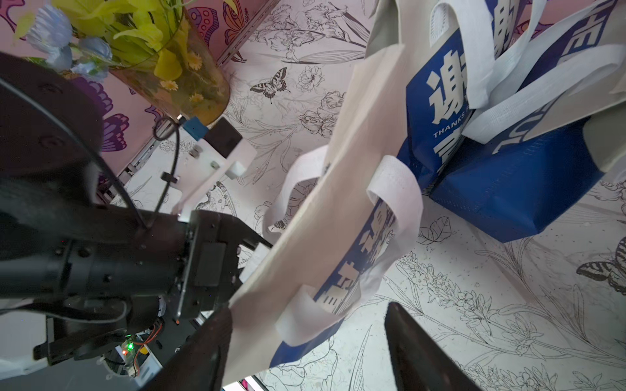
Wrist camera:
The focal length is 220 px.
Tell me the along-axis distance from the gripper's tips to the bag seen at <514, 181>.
15.3 cm
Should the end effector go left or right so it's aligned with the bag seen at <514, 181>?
right
